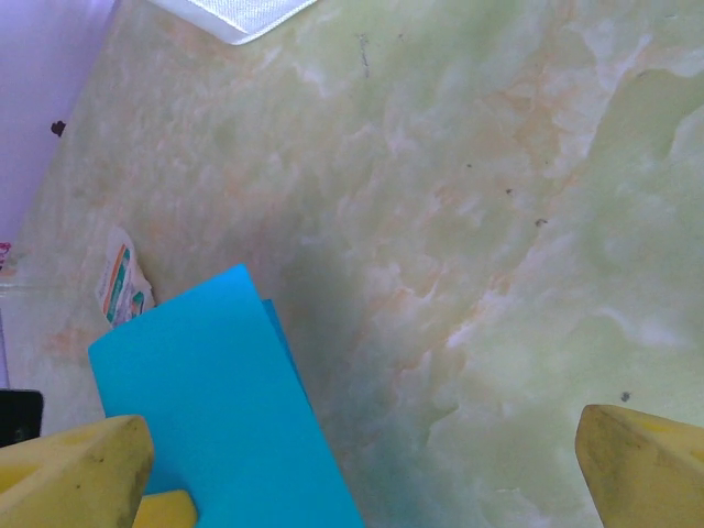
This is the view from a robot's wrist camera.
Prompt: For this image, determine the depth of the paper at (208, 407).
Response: 7.4 in.

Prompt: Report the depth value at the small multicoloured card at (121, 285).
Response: 16.0 in.

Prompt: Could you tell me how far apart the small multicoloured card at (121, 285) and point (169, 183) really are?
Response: 4.7 in.

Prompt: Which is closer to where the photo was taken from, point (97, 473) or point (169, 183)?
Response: Point (97, 473).

